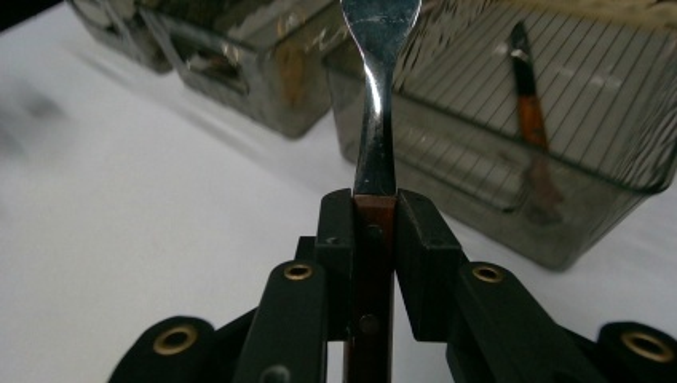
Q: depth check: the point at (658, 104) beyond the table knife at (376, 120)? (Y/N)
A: Y
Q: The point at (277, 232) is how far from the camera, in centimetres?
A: approx. 21.8 cm
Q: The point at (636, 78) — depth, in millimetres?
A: approx. 247 mm
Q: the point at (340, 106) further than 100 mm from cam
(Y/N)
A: Y
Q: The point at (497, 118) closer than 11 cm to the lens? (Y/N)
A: N
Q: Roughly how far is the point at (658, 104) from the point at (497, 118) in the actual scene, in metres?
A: approx. 0.095 m
